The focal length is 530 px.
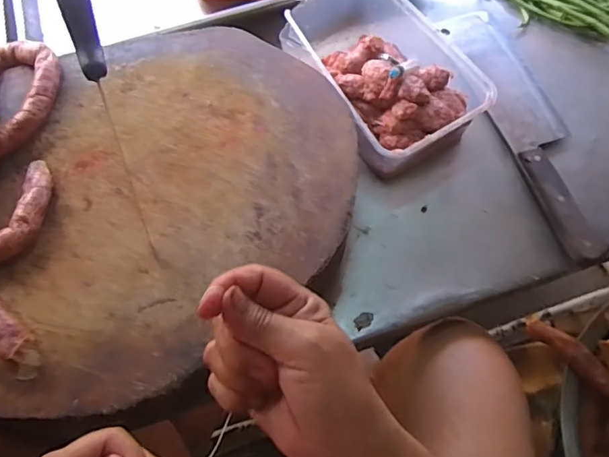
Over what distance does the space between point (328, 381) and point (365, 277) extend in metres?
0.294

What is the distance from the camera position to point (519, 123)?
632 mm

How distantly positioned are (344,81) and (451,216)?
7.71 inches

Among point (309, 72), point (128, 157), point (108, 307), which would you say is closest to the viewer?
point (108, 307)

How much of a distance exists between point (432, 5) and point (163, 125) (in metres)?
0.439

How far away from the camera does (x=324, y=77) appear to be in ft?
1.878

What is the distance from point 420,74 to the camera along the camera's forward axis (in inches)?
23.16

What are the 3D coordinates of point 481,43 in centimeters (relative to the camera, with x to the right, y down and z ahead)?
(23.6, -24.9, 69.9)

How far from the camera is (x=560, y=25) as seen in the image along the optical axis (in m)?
0.713

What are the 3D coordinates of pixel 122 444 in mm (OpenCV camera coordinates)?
(-107, 125, 315)

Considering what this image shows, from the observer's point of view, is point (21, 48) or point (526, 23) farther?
point (526, 23)

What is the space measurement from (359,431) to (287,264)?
20.4 cm

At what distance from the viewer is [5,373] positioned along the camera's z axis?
427 mm

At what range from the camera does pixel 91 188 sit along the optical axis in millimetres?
505

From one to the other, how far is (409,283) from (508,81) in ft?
0.961

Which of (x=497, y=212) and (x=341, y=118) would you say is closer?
(x=341, y=118)

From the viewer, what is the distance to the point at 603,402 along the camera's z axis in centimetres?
70.7

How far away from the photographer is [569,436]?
0.644m

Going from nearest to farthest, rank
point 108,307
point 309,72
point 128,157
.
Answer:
point 108,307 < point 128,157 < point 309,72

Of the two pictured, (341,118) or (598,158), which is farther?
(598,158)

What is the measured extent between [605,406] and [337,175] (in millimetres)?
480

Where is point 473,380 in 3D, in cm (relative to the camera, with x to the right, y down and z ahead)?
(16.4, 14.6, 54.1)

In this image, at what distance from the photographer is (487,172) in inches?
24.30
